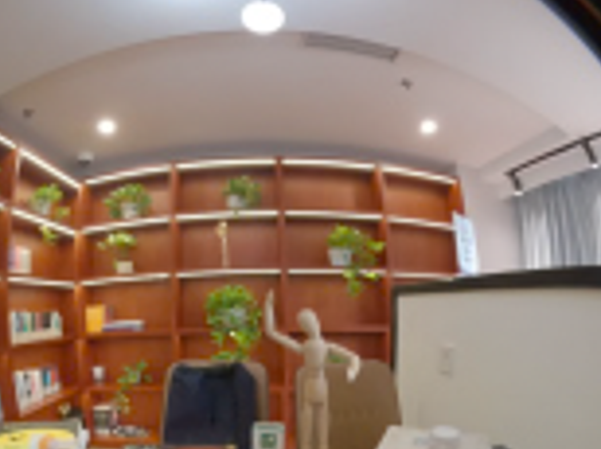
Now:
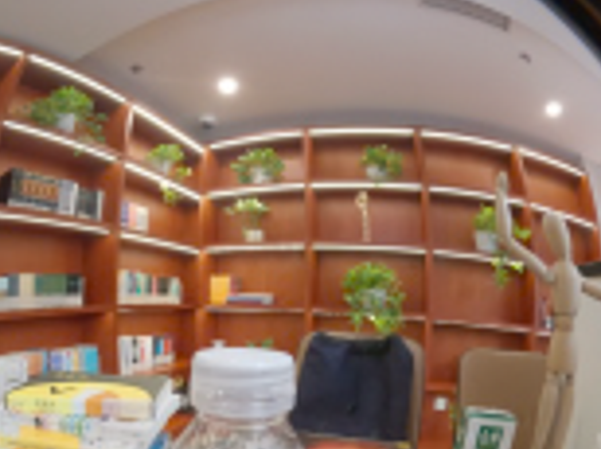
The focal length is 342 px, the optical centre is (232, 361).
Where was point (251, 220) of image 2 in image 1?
[122, 252]
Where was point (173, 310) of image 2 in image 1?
[56, 343]
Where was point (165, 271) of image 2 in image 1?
[46, 306]
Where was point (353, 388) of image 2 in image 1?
[210, 405]
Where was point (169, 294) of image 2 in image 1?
[51, 328]
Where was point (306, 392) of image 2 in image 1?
[174, 412]
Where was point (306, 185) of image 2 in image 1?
[171, 218]
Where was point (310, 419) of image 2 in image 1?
[179, 433]
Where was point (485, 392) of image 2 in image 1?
hidden
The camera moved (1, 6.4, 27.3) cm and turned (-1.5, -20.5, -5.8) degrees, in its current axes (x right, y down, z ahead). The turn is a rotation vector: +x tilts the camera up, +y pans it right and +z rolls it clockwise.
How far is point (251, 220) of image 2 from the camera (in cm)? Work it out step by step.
In image 1: (122, 252)
Lens distortion: too large to triangulate
Depth by eye ≈ 230.9 cm
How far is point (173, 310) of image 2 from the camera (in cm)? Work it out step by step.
In image 1: (56, 343)
Lens distortion: too large to triangulate
Depth by eye ≈ 253.4 cm
